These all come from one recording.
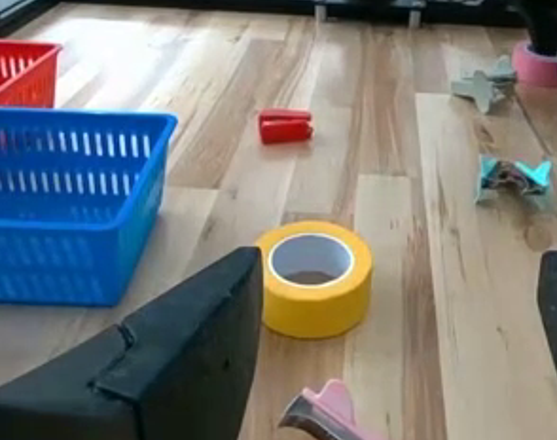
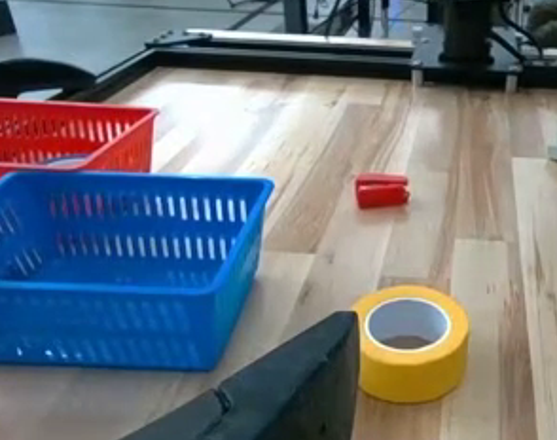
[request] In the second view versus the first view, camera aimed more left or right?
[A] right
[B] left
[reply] B
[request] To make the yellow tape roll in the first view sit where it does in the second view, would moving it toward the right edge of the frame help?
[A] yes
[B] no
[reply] A
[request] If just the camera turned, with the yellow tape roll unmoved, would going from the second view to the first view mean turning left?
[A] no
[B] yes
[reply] A
